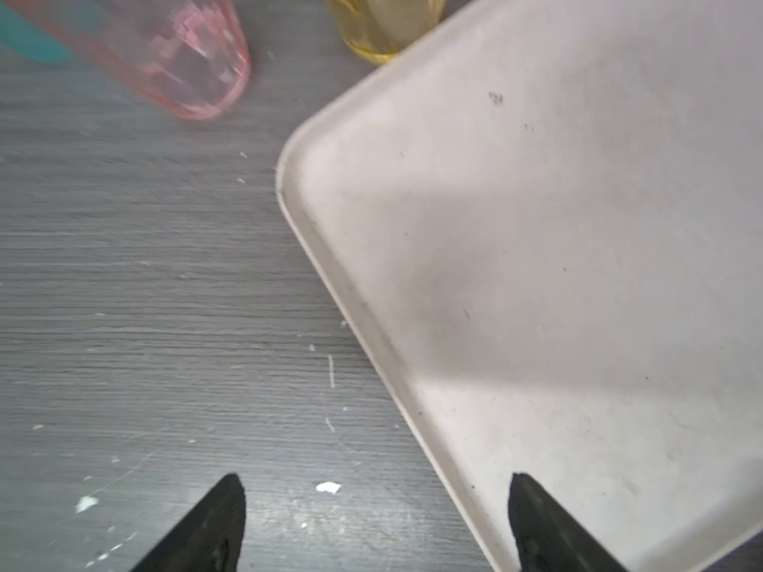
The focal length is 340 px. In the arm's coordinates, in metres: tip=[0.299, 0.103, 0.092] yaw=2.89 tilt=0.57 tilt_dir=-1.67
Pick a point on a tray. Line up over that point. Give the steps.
Tray: pixel (586, 204)
Where the gripper would land: (401, 418)
Offset right in the image ≈ 0.096 m
Offset up in the image ≈ 0.104 m
Image right, in the arm's axes = (cos(yaw), sin(yaw)) = (cos(2.89), sin(2.89)) = (-0.969, 0.249)
Image up, in the arm's axes = (-sin(yaw), cos(yaw)) = (-0.249, -0.969)
Move = offset right × image right + offset up × image up = 0.096 × (-0.969, 0.249) + 0.104 × (-0.249, -0.969) = (-0.119, -0.077) m
Goal = tip + move = (0.299, 0.103) + (-0.119, -0.077) = (0.180, 0.026) m
Distance to move = √((-0.119)² + (-0.077)²) = 0.142 m
Lined up already (within 0.02 m)? 0.142 ≥ 0.02, so no
